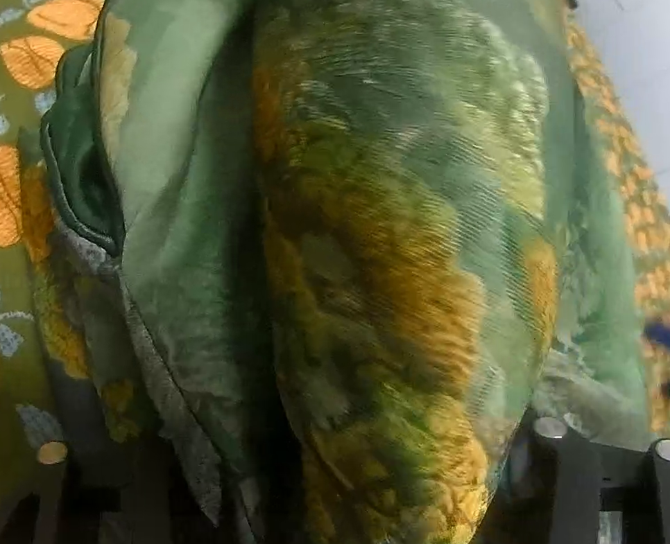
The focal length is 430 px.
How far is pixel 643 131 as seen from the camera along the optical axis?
134.9 cm

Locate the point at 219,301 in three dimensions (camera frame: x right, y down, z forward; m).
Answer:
(-0.021, 0.006, 0.078)

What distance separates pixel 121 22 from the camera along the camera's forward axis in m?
0.074

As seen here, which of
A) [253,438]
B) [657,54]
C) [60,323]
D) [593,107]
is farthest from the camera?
[657,54]

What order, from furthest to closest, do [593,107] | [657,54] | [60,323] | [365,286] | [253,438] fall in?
[657,54]
[593,107]
[60,323]
[253,438]
[365,286]

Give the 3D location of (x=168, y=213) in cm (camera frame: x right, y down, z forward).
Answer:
(-3.3, -1.1, 7.9)

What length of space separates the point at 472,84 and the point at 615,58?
2.070m

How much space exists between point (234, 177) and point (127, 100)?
2.9 cm

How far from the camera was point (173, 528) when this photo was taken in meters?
0.059

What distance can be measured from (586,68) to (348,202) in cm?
93.8

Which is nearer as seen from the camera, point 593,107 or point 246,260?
point 246,260

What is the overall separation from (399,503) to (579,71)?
872 mm

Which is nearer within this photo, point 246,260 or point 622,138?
point 246,260

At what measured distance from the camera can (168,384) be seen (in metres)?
0.077

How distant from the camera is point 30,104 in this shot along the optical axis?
12.1 cm

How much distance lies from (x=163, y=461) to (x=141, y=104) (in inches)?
2.80

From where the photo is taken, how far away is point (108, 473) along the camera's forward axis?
0.226 feet

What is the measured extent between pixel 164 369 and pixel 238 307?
0.019 meters

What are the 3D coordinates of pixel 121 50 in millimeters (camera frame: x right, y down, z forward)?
(-47, -46, 75)

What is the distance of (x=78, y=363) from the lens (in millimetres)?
112

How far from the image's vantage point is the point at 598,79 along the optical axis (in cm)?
74.6

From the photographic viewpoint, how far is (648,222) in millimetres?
635

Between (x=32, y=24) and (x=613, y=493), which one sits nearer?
(x=613, y=493)
